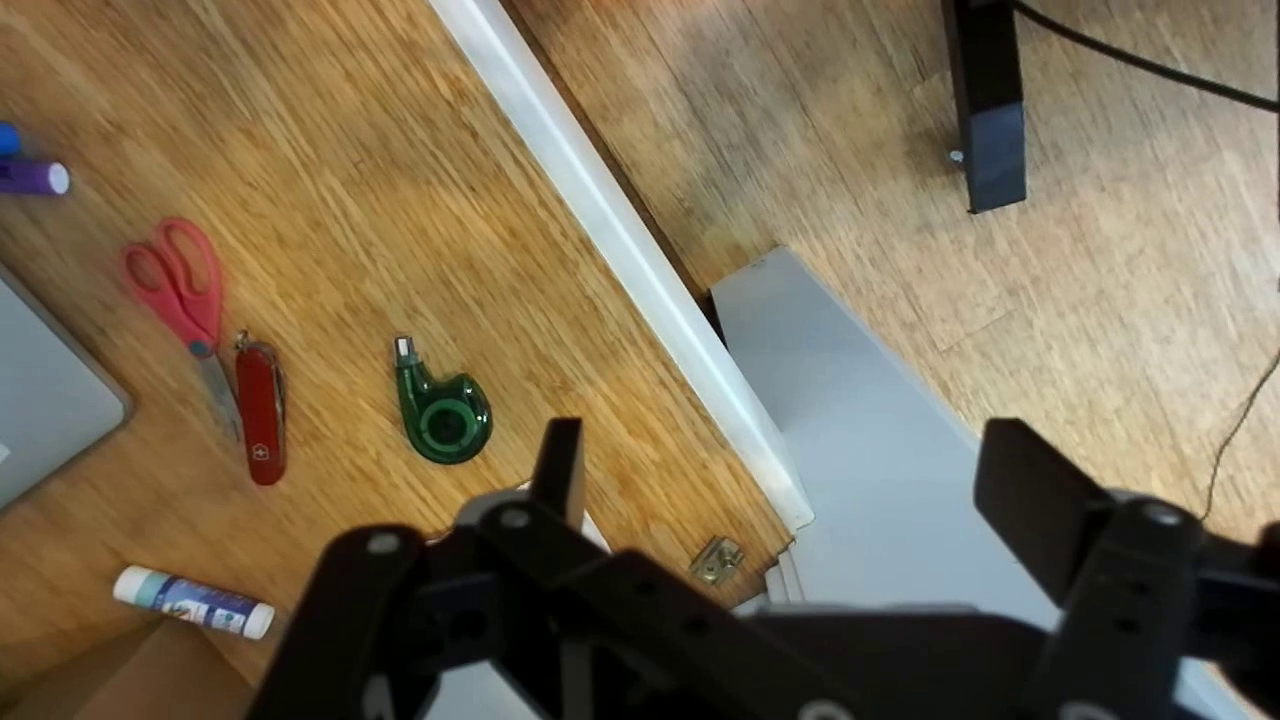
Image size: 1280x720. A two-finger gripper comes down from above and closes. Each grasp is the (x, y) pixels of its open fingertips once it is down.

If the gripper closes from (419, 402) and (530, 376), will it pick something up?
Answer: No

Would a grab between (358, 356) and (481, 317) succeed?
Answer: No

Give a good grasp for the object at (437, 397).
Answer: [[389, 407], [497, 376]]

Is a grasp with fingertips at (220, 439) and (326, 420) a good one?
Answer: Yes

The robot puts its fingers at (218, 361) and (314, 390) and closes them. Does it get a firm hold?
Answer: Yes

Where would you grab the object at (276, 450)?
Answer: [[234, 406], [304, 407]]

